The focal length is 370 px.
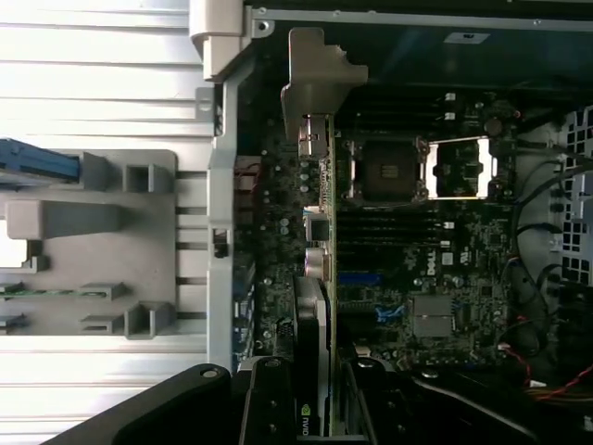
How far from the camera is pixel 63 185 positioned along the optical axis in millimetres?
366

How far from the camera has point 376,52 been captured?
1.024 feet

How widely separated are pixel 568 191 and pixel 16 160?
0.534 m

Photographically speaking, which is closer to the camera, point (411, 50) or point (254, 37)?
point (254, 37)

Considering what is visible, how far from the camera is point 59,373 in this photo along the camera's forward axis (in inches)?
16.26

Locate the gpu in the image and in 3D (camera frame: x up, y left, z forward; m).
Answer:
[316,315], at (-0.033, -0.008, 0.134)

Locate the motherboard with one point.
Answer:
(418, 268)

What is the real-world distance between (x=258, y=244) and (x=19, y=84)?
321 millimetres

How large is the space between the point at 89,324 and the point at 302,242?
0.796 ft

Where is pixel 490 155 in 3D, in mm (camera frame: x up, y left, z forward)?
(69, -188, 350)

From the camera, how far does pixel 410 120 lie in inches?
15.50

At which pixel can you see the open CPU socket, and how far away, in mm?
(384,171), 395 mm

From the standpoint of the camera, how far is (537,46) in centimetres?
28.8

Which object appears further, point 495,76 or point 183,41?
point 183,41

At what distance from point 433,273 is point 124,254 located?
0.344 m

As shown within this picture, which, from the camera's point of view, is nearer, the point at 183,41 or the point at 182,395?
the point at 182,395

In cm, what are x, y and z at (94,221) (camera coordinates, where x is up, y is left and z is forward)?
(0.5, 19.4, 35.1)

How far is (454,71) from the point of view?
0.354 metres

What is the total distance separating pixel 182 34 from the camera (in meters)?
0.403

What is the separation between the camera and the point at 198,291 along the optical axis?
16.31 inches
